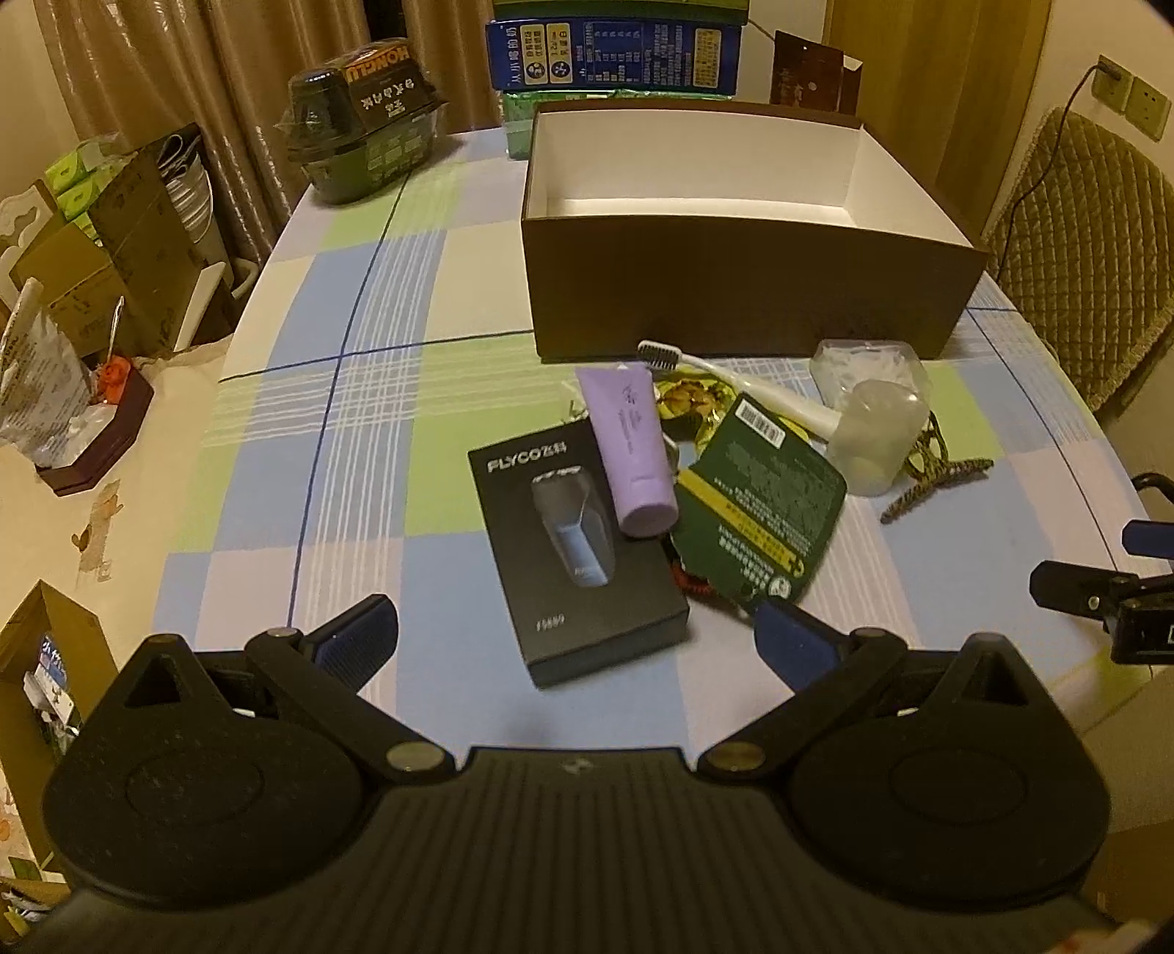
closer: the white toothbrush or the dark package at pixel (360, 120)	the white toothbrush
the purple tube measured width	0.03 m
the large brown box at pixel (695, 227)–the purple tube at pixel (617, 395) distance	0.12 m
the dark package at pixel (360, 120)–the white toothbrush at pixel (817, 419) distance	0.55 m
